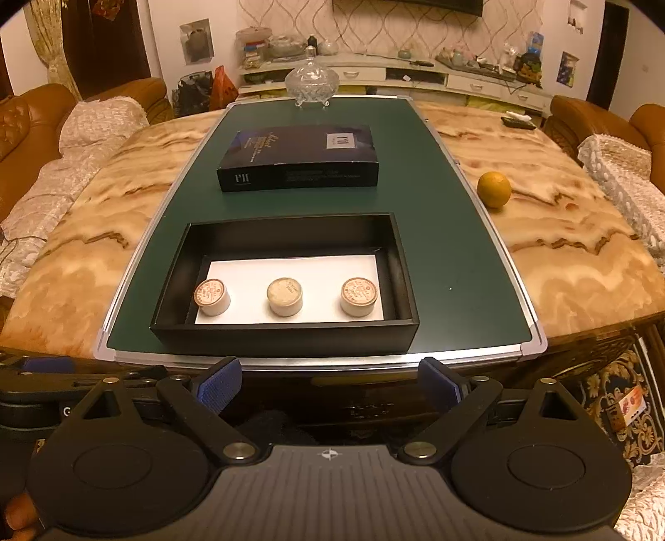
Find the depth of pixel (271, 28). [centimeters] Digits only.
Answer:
166.1
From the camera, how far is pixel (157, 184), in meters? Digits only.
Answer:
0.582
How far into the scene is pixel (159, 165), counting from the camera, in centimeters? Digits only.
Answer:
63.9
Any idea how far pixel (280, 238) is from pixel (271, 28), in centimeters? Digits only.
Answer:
224.0
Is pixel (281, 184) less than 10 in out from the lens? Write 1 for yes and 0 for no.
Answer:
0
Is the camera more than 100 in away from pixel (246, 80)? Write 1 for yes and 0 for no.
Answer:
0
